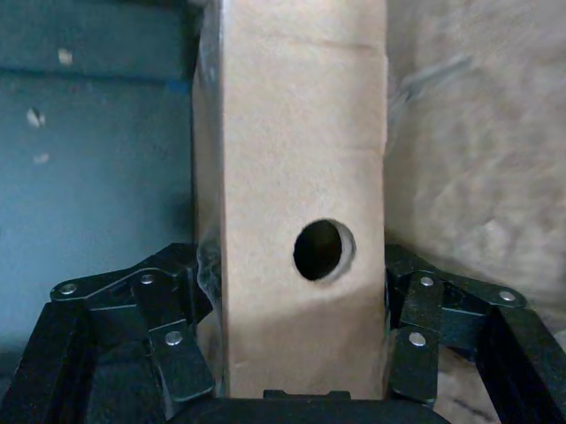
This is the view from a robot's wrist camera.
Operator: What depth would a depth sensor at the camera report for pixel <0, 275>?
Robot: About 19.6 centimeters
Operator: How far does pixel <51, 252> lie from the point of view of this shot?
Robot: About 20.2 centimeters
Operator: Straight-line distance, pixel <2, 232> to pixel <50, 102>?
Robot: About 7.3 centimeters
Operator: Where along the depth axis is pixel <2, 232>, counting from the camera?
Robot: About 19.4 centimeters
